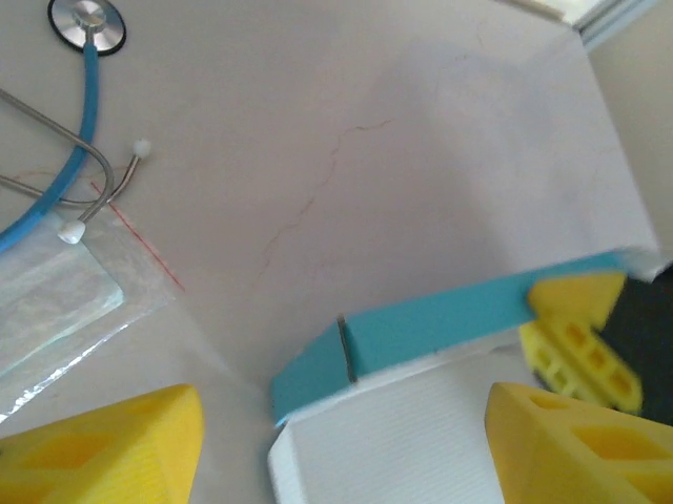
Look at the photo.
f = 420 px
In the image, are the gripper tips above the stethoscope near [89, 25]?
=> no
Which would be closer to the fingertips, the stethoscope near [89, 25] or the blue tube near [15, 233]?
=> blue tube
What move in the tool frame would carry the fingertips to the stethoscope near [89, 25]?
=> 17.2 cm left, then 9.0 cm up, then 24.8 cm forward
